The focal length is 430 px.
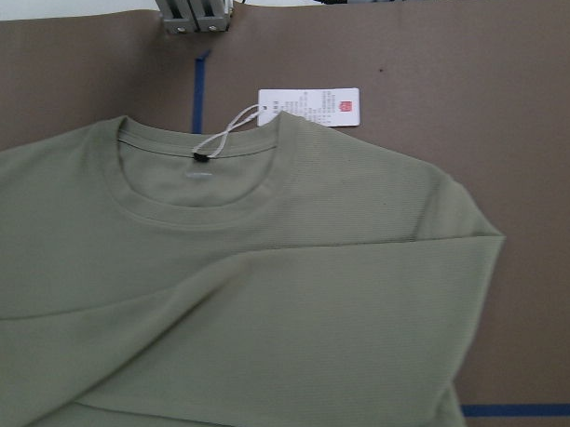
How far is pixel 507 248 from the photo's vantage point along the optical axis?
39.4 centimetres

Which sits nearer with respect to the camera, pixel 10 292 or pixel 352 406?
pixel 352 406

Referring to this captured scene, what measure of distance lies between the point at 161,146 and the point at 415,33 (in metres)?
0.283

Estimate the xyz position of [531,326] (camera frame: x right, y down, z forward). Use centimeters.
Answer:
(21.6, 10.0, 37.8)

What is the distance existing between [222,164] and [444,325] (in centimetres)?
25.4

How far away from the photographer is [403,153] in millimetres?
417

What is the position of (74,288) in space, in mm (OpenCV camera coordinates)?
(-197, 71, 403)

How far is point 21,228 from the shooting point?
417 millimetres

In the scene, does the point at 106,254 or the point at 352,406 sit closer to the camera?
the point at 352,406

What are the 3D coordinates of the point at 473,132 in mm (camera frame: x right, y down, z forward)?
(183, -79, 417)

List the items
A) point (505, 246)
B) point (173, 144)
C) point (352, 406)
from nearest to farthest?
point (352, 406)
point (505, 246)
point (173, 144)

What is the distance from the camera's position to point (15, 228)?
16.43 inches

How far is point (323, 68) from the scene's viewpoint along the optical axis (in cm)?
43.8

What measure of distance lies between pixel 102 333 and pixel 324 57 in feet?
1.125

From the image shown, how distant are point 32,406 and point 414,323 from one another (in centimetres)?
34.7

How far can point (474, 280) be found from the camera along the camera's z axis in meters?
0.388

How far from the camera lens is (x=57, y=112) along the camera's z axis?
17.38 inches

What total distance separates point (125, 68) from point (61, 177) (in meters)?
0.130

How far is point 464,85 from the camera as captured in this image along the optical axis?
427mm

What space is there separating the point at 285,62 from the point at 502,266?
0.942ft

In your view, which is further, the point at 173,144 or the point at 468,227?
the point at 173,144

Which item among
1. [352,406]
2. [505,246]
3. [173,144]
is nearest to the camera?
[352,406]

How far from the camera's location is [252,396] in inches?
14.74
